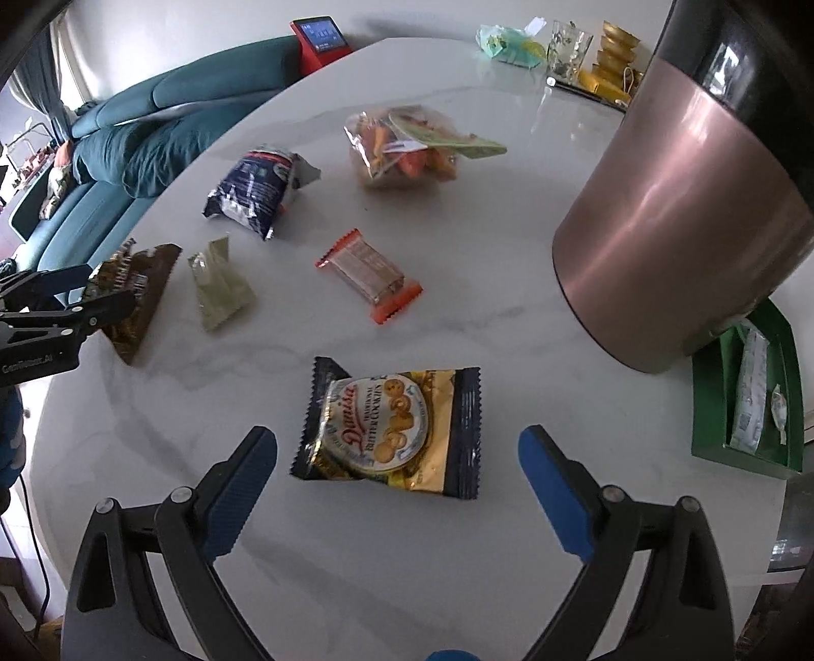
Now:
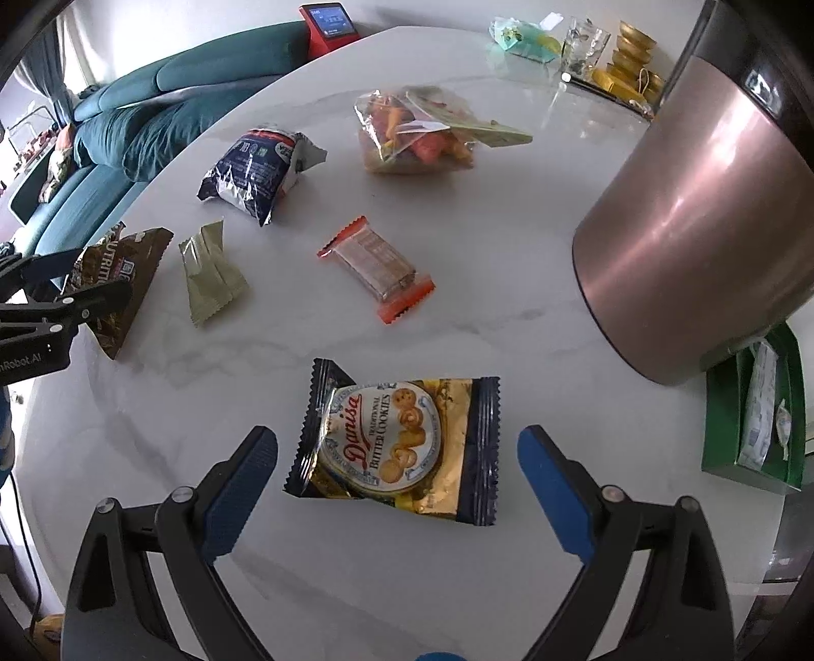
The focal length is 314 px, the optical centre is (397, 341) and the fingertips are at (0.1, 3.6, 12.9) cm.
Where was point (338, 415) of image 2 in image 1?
[336, 403]
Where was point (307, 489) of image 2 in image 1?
[311, 472]
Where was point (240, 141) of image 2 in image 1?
[241, 162]
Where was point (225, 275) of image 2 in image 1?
[232, 286]
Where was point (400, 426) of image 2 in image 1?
[391, 412]
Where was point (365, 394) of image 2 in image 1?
[360, 384]
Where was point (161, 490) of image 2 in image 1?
[174, 483]
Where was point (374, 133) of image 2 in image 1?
[363, 152]
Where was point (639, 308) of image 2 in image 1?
[615, 300]
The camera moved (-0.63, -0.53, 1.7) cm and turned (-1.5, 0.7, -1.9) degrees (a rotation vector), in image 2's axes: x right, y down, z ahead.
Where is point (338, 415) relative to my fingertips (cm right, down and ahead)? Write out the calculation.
In image 1: (336, 403)
Lens distortion: small
Corrected for the turn = (336, 403) rotated by (1.5, -0.7, 1.9) degrees = (330, 393)
Shift in y = 393 − 415 = -22 px
Pixels from centre = 393 − 341 = 52 px
Depth = (focal length × move down − pixels from centre × move ahead) / shift = (314 × (-0.53) − 52 × 1.7) / (-22) = (-166.42 − 88.4) / (-22) = -254.82 / (-22) = 11.6 cm
Right of the camera ≈ -2.3 cm
Down from the camera ≈ 2.8 cm
From the fingertips = (right, down, depth) − fingertips = (-2.3, 2.8, 11.6) − (0.1, 3.6, 12.9) = (-2.4, -0.8, -1.3) cm
Would closing now pinch that exact spot? maybe
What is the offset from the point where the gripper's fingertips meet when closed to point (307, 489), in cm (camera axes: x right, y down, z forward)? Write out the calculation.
In image 1: (311, 472)
Lens distortion: too large to triangulate
Estimated depth ≈ 11.1 cm
Right of the camera ≈ -3.6 cm
Down from the camera ≈ 5.9 cm
From the fingertips = (right, down, depth) − fingertips = (-3.6, 5.9, 11.1) − (0.1, 3.6, 12.9) = (-3.7, 2.3, -1.8) cm
Would closing now pinch that exact spot? maybe
